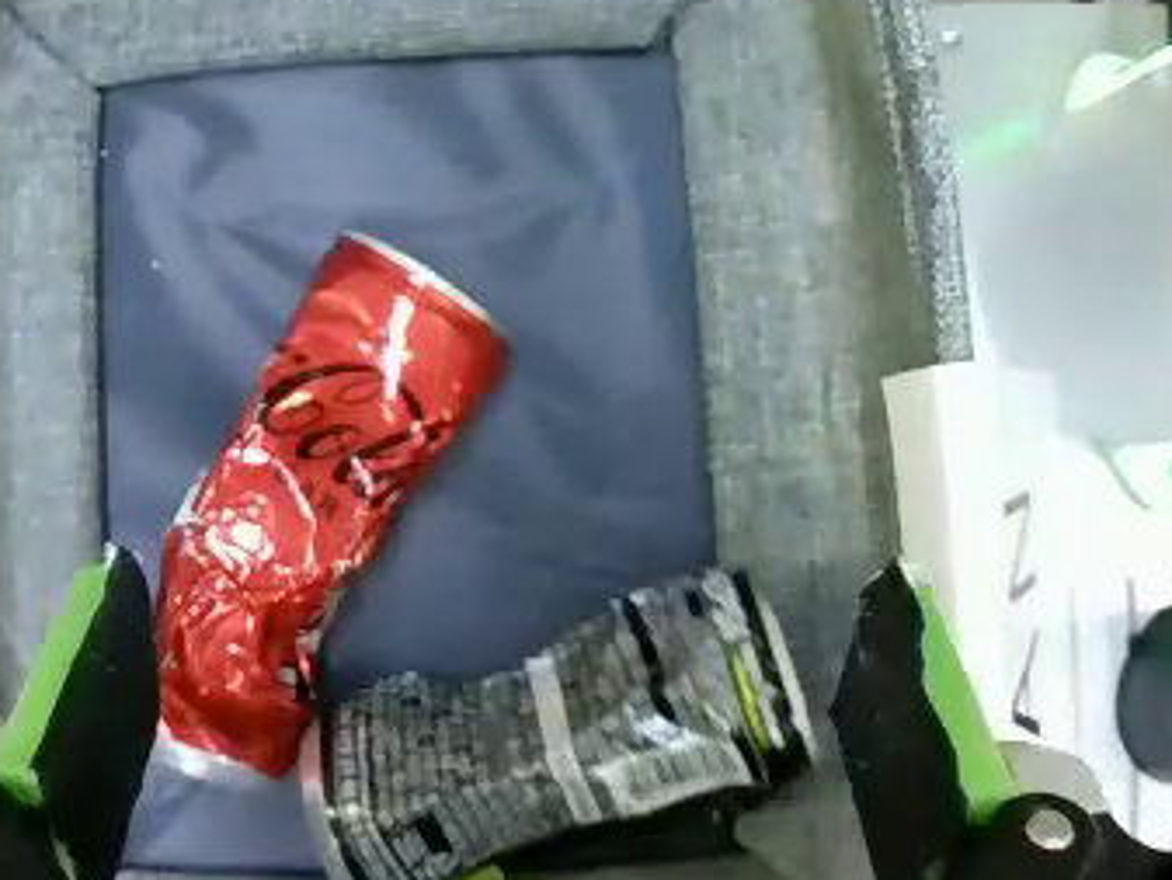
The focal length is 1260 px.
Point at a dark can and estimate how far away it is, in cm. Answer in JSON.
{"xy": [568, 735], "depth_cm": 26.1}
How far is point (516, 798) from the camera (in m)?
0.260
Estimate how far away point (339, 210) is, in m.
0.334
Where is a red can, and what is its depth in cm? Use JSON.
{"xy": [307, 540], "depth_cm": 27.8}
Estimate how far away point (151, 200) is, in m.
0.335
